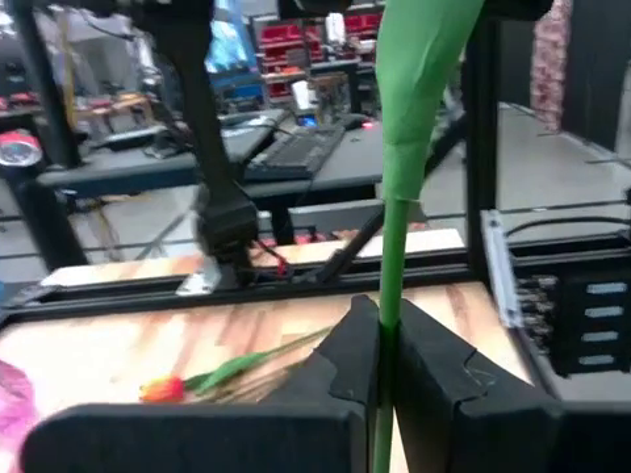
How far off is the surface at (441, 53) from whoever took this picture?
In this image, the depth of the surface at (441, 53) is roughly 7.7 cm.
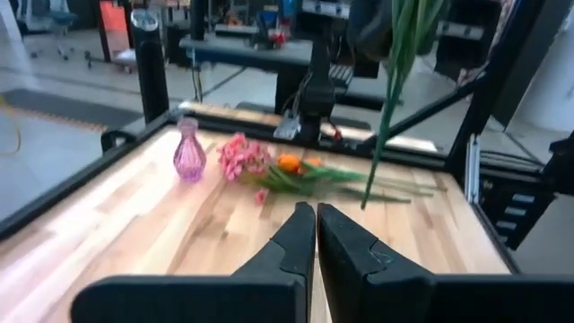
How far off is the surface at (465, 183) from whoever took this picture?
In this image, the depth of the surface at (465, 183) is roughly 63.0 cm.
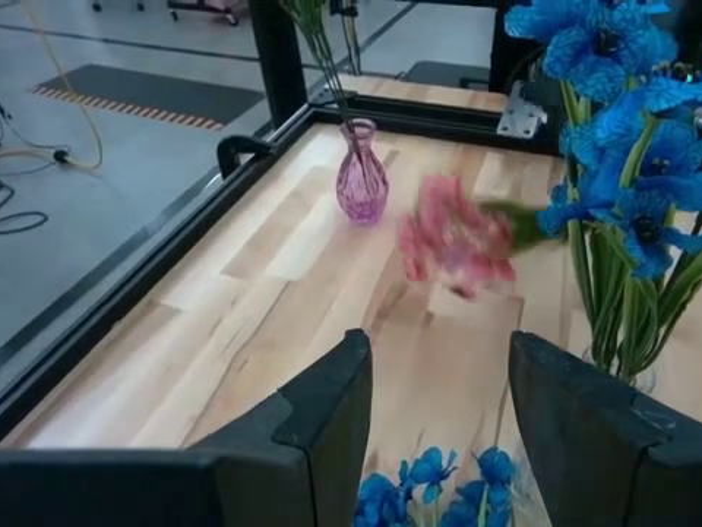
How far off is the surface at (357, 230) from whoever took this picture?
In this image, the depth of the surface at (357, 230) is roughly 54.6 cm.
